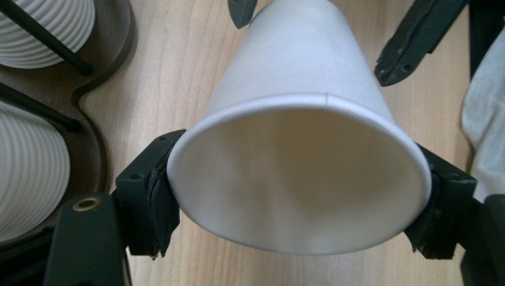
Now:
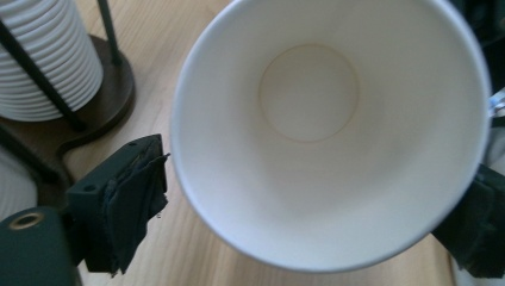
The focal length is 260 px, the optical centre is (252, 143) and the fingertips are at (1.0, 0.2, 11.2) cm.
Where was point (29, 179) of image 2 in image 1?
[53, 131]
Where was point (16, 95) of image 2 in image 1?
[9, 44]
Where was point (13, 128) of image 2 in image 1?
[19, 78]
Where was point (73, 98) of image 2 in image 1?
[70, 38]
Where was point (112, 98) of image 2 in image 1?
[112, 31]
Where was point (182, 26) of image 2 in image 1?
out of view
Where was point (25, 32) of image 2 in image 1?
out of view
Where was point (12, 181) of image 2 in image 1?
[40, 136]
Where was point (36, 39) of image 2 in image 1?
out of view
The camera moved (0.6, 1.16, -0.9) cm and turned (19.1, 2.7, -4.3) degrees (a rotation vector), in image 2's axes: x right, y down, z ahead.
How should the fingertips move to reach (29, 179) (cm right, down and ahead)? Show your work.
In image 1: (53, 131)
Lens distortion: small
Corrected for the turn = (53, 131) rotated by (-19.1, -2.7, 4.3) degrees = (24, 204)
Disparity in y = 204 - 179 = 25 px
Pixels from centre = 204 - 143 = 61 px
Depth = (focal length · move down - pixels from centre · move ahead) / disparity = (260 · 1.16 - 61 · (-0.9)) / 25 = (301.6 - (-54.9)) / 25 = 356.5 / 25 = 14.3 cm
Right of the camera ≈ -12.5 cm
Down from the camera ≈ 2.0 cm
Offset = (right, down, depth) - fingertips = (-12.5, 2.0, 14.3) - (1.0, 0.2, 11.2) = (-13.5, 1.8, 3.1) cm
Is that point where the fingertips would close? no
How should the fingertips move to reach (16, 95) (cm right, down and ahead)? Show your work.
In image 1: (9, 44)
Lens distortion: small, but the parallax is too slight for a reliable depth
Depth by eye ≈ 15.0 cm
Right of the camera ≈ -13.8 cm
Down from the camera ≈ -2.8 cm
Offset = (right, down, depth) - fingertips = (-13.8, -2.8, 15.0) - (1.0, 0.2, 11.2) = (-14.8, -3.0, 3.8) cm
Is that point where the fingertips would close? no
